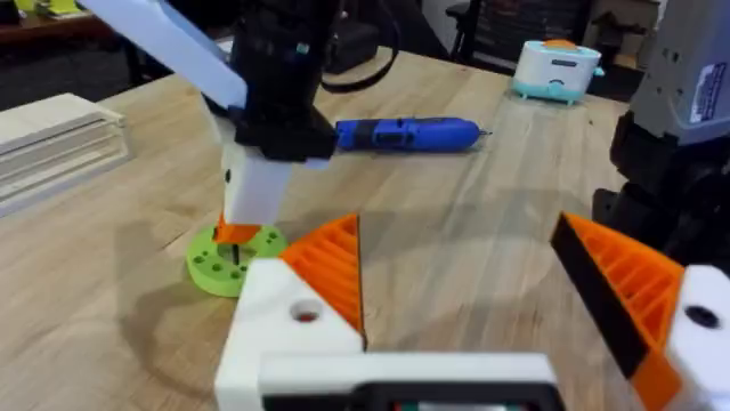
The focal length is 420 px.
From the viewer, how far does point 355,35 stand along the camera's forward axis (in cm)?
80.8

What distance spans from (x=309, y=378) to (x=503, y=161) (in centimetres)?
52.8

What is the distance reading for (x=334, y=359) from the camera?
118 millimetres

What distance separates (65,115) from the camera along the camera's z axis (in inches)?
18.38

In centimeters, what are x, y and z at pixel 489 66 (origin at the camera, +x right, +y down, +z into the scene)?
(53.6, -59.7, 173.7)

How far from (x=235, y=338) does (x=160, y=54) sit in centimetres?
15.4

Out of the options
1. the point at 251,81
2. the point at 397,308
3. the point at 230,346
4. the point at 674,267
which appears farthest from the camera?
the point at 397,308

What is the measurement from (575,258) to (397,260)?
9.57 inches

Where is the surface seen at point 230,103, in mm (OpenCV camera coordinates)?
(-74, -60, 237)

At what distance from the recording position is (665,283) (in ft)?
0.504

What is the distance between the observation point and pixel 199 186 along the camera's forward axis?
0.475m

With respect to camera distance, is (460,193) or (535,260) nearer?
(535,260)

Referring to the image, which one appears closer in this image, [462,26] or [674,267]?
[674,267]

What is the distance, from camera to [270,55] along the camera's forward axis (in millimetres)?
235

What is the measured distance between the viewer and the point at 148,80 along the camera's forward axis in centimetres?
256.7

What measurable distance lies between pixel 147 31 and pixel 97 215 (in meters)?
0.293

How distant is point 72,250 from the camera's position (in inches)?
14.95

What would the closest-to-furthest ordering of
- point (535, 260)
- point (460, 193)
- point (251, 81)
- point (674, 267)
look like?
point (674, 267), point (251, 81), point (535, 260), point (460, 193)

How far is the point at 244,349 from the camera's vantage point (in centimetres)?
11.9

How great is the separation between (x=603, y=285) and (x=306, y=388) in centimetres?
11.9

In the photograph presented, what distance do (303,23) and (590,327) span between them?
338mm

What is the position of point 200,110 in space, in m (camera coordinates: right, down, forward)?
(-0.244, -0.150, 0.627)

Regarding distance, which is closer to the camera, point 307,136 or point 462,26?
point 307,136
